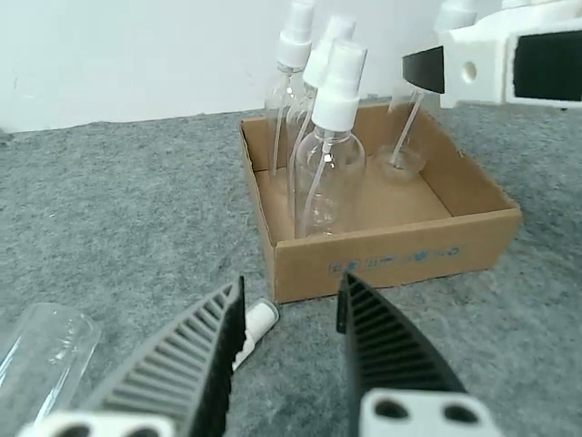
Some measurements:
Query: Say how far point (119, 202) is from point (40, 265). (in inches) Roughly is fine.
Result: 3in or so.
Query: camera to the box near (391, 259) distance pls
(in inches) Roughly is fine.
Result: Looks like 10in.
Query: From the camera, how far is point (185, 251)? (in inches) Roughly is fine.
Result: Point (185, 251) sits about 12in away.
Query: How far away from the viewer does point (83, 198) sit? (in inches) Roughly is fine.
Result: It's about 14in away.
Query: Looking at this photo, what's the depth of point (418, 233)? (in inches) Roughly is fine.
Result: Looks like 10in.
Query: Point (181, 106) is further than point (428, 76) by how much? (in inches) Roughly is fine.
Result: 9in, approximately.
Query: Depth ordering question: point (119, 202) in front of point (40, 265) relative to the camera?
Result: nope
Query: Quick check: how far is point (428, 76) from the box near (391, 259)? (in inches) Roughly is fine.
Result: That's roughly 4in.
